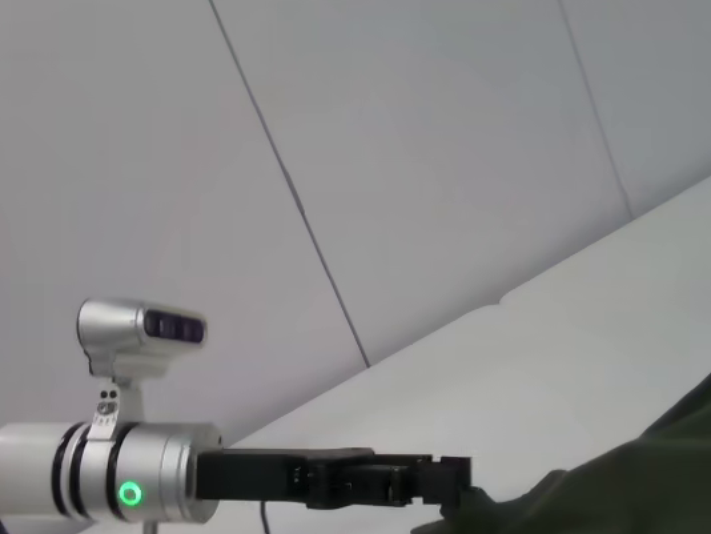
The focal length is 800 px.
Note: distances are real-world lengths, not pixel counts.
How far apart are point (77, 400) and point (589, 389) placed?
0.501 m

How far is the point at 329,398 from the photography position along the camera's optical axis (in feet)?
2.799

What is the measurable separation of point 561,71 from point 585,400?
0.480 m

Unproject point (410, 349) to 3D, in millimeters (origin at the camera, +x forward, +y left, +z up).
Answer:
(891, -61, -91)

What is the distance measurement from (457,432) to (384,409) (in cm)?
11.8

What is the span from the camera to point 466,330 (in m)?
0.876

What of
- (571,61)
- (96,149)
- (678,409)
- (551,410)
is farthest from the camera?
(571,61)

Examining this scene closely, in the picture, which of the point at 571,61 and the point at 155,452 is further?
the point at 571,61

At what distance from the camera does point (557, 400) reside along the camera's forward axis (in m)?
0.642

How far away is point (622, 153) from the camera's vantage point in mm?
1006

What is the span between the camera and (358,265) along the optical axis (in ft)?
2.969

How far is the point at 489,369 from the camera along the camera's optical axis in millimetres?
755

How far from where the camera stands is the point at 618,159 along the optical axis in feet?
3.299

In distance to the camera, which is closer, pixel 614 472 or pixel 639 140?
pixel 614 472

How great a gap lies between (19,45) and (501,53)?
513 millimetres

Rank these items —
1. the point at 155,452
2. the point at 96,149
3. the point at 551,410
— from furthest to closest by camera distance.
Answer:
1. the point at 96,149
2. the point at 551,410
3. the point at 155,452

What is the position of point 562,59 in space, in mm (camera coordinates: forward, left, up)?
(959, -246, 247)

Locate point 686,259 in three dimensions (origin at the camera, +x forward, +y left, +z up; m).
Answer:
(0.812, -0.331, 0.008)

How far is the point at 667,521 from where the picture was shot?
0.434 m

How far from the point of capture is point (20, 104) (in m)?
0.772

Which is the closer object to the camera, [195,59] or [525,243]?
[195,59]

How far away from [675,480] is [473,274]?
1.655ft

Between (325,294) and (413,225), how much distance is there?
12.9 cm
